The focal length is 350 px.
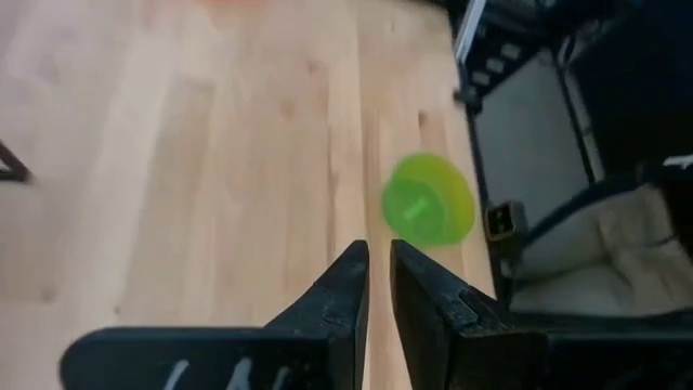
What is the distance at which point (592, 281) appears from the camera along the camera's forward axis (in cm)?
70.2

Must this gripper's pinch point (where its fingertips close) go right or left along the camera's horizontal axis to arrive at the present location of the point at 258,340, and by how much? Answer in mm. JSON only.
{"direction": "left", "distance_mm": 19}

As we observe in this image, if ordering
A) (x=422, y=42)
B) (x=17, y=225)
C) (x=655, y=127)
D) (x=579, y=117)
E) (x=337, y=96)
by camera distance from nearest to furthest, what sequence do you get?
(x=17, y=225)
(x=337, y=96)
(x=422, y=42)
(x=655, y=127)
(x=579, y=117)

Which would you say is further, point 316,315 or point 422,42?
point 422,42

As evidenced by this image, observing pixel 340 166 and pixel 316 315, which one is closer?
pixel 316 315

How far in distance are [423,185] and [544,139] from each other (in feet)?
5.683

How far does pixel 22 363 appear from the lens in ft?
0.846

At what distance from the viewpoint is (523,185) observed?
1.664 meters

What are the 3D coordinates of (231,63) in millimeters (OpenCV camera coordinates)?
(-144, -165, 426)

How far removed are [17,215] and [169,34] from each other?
0.810 feet

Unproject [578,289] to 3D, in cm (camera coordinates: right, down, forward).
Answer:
(47.3, 18.9, 71.6)

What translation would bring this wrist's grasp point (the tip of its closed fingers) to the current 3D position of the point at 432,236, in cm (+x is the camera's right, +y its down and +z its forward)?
(9.5, 3.0, 33.6)

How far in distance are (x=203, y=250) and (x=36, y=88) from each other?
22.1cm

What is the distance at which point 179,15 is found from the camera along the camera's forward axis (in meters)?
0.422

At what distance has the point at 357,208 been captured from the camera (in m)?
0.421

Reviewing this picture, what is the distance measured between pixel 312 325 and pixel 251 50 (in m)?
0.457

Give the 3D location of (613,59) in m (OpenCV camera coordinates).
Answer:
(1.620, -0.854, 2.126)

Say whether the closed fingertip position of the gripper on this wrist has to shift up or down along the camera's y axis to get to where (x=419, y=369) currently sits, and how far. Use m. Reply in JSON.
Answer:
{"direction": "down", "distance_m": 0.019}

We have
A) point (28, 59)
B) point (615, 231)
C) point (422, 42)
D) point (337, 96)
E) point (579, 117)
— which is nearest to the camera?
point (28, 59)

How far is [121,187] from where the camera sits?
12.90 inches

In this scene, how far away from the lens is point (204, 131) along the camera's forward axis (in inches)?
14.99

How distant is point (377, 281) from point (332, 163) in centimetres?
15.0

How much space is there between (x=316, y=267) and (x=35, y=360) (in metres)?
0.236

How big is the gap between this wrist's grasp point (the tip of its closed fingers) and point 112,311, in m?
0.286

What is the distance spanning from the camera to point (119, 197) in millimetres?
324

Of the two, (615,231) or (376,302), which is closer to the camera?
(376,302)

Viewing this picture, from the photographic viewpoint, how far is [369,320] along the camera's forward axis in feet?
1.232
